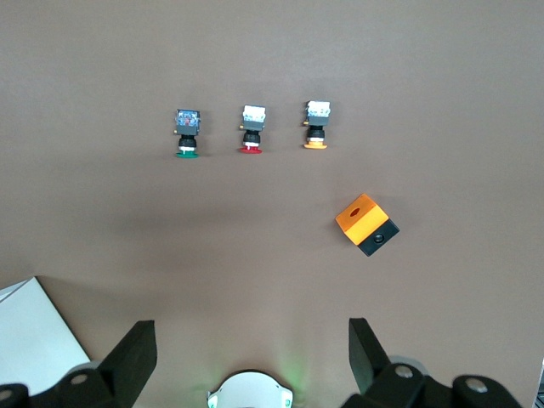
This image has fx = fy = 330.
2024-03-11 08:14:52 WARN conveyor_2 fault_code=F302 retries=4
Q: Pixel (362, 276) or pixel (443, 37), which one's closer?
A: pixel (443, 37)
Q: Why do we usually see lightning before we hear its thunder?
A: Light travels much faster through air than sound does.
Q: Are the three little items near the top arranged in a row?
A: Yes, they are
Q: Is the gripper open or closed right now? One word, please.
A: Open
Q: Calculate the distance from pixel (443, 37) to pixel (211, 315).
A: 0.661 meters
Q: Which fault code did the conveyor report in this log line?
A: Fault code F302
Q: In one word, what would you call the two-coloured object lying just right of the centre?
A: Block
Q: Say how far pixel (392, 146) is from the point at (34, 341).
A: 0.718 meters
